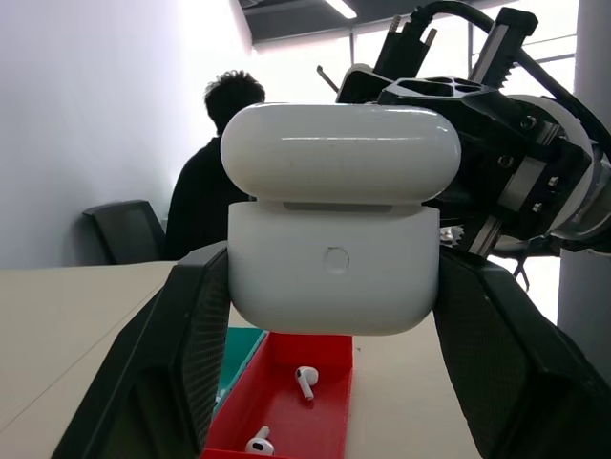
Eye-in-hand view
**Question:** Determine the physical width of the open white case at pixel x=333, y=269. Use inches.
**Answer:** 1.9

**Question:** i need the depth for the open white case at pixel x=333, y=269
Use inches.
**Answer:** 3.3

